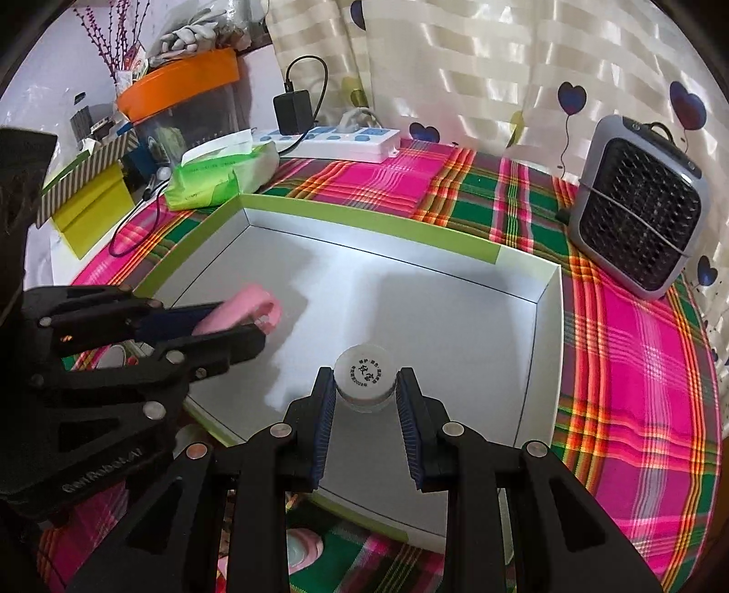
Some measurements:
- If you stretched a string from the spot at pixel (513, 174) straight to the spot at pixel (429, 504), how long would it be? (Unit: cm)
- 35.9 cm
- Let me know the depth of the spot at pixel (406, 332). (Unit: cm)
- 15.4 cm
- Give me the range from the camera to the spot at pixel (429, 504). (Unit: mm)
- 97 mm
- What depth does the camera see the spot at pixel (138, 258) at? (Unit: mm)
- 234 mm
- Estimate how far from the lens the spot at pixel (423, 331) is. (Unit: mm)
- 153 mm
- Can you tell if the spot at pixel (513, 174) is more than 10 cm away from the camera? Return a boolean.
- true
